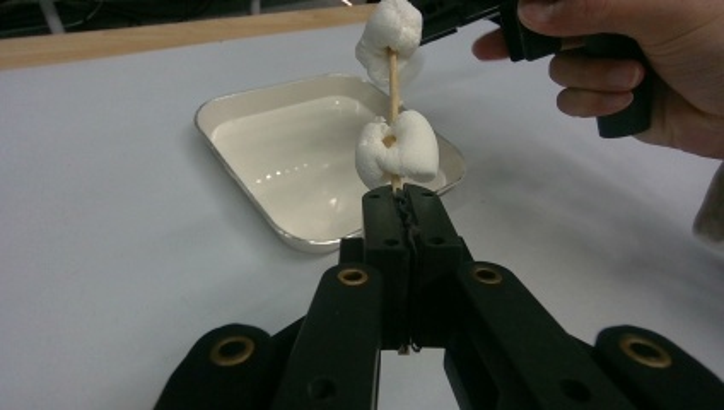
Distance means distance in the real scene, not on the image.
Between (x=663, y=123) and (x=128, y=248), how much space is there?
289 millimetres

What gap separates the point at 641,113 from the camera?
0.19 metres

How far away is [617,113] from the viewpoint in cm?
19.6

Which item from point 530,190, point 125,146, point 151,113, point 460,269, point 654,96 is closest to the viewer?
point 460,269

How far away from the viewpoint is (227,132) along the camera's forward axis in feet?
0.86

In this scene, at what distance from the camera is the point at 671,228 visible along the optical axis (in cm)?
28.8

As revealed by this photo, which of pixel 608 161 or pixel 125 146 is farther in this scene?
pixel 608 161

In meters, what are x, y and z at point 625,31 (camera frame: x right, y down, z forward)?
(0.119, -0.077, 0.164)

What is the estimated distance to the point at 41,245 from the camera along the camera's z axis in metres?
0.18

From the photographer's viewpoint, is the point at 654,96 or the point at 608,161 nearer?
the point at 654,96

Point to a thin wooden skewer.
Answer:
(393,81)

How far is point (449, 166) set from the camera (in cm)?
27.0

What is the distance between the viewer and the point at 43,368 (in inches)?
5.71

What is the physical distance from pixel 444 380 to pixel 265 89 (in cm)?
23.0

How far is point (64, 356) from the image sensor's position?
14.9 centimetres

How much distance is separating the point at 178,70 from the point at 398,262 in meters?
0.31

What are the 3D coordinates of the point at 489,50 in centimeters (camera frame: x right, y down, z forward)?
(7.8, -9.3, 22.3)
